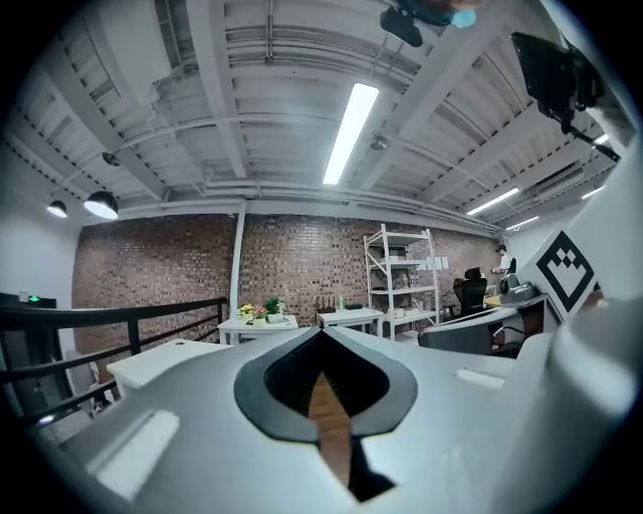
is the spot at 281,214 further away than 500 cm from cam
no
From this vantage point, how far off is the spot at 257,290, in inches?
Around 86.5 in.
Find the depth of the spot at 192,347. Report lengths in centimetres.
Maybe 68.5 cm.
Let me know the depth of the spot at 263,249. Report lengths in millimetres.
I'd estimate 2353 mm.
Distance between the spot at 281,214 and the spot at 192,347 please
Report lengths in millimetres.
Close to 2261 mm.
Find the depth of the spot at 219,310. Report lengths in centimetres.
Its depth is about 183.2 cm.
